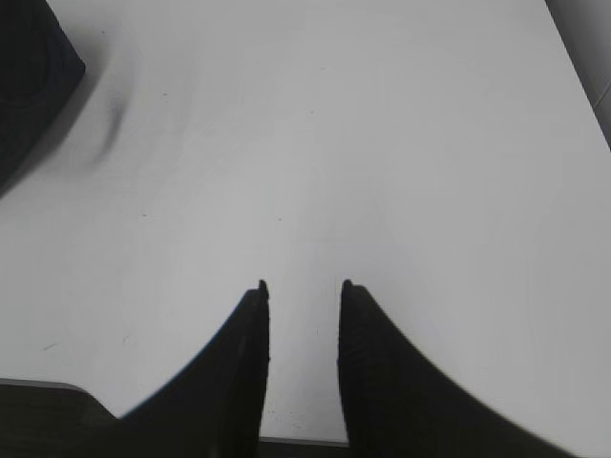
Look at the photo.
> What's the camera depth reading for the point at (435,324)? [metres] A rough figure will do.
0.35
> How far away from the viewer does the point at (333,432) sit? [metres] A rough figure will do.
0.31
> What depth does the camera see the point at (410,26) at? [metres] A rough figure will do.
0.58
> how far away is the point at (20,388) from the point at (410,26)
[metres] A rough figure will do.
0.54
